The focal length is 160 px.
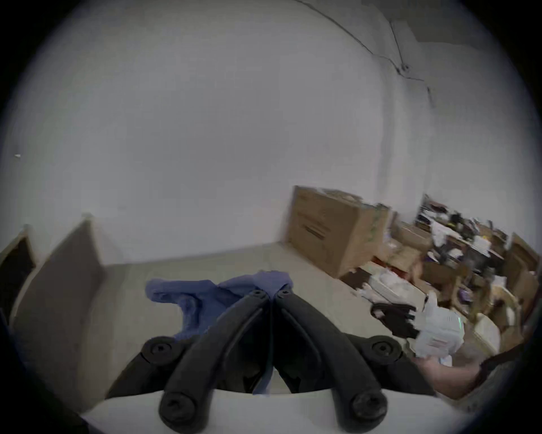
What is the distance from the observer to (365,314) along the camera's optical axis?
659 mm

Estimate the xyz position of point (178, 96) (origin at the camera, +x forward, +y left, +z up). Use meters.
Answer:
(0.650, 0.533, 0.702)

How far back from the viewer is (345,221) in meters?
0.86

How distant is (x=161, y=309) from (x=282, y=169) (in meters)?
1.17

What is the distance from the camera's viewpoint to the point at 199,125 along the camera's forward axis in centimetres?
78.5

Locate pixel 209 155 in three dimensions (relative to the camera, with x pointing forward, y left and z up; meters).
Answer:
(0.887, 0.375, 0.379)

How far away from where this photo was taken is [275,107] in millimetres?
961

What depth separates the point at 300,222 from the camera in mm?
1210

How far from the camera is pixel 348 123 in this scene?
127.2 centimetres

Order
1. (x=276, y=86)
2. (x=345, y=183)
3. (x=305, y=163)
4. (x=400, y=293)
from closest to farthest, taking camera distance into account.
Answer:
(x=400, y=293) < (x=276, y=86) < (x=305, y=163) < (x=345, y=183)

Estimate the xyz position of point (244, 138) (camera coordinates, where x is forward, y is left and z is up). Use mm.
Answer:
(953, 176, 514)

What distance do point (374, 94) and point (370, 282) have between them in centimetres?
198.0

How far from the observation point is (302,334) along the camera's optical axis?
0.06 meters

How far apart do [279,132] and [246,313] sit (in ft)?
3.87

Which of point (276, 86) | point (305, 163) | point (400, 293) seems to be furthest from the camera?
point (305, 163)

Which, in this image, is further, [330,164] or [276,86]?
[330,164]

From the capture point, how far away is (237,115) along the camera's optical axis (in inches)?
34.35

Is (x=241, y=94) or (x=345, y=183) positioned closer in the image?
(x=241, y=94)

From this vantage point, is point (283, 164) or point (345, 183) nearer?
point (283, 164)

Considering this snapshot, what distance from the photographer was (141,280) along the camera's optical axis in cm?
68.0

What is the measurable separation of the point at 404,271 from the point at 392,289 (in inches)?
19.75

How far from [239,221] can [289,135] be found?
737 millimetres

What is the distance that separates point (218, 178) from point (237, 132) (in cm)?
31.8
